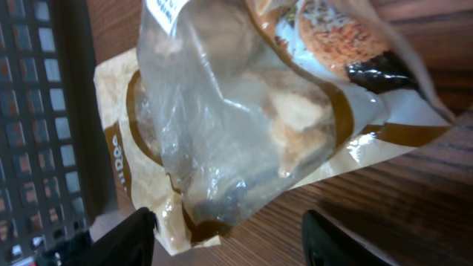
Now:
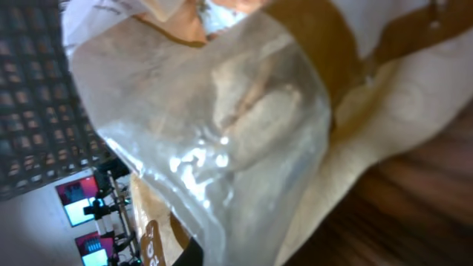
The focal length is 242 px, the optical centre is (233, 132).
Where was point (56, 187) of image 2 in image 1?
out of view
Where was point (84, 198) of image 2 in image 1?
out of view
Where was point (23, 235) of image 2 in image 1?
out of view
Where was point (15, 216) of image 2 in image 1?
out of view
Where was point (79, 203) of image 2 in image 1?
out of view
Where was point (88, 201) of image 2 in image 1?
out of view
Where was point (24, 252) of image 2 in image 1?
out of view
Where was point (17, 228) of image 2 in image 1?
out of view
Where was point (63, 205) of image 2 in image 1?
out of view
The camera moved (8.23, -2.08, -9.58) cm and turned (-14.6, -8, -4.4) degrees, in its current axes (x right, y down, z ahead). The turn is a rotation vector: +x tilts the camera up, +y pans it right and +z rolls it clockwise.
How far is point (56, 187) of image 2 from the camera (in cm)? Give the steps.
In image 1: out of view, so can't triangulate
Depth ≈ 308.8 cm
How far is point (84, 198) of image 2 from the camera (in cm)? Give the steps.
In image 1: out of view, so can't triangulate
Depth ≈ 316.1 cm
